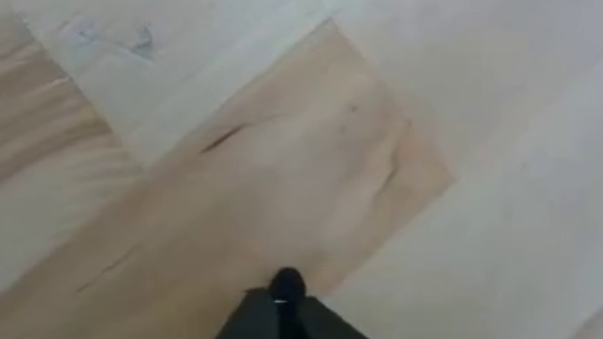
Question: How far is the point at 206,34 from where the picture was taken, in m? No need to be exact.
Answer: 0.10 m

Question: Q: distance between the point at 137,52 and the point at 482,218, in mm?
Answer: 75 mm

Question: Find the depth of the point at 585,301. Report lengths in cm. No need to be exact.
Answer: 12 cm

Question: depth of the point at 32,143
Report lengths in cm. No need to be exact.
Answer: 10 cm

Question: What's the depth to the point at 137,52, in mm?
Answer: 100 mm

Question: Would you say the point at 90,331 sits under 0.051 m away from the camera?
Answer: no

